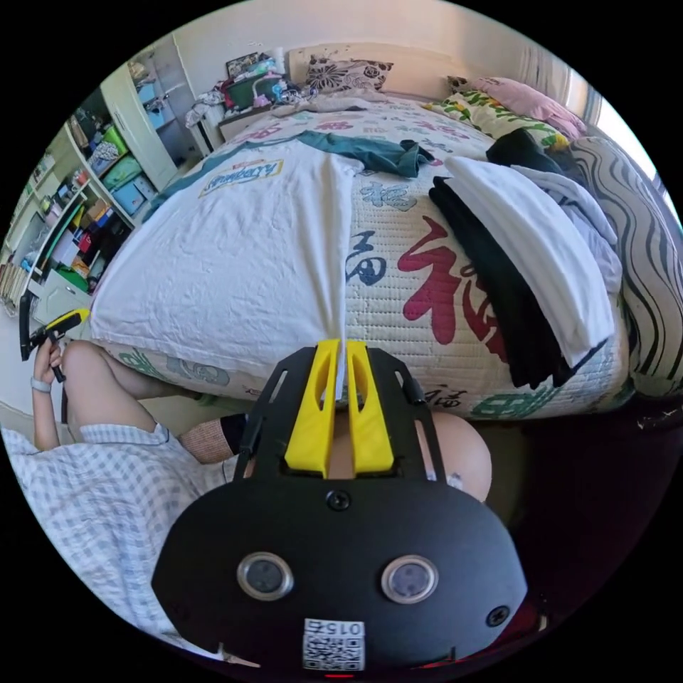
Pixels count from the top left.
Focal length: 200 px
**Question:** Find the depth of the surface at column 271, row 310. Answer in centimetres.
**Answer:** 18.7

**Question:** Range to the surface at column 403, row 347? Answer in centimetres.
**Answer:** 17.5

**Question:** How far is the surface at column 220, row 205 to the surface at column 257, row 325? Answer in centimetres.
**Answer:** 25.8

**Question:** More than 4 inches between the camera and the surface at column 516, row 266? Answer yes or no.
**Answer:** yes

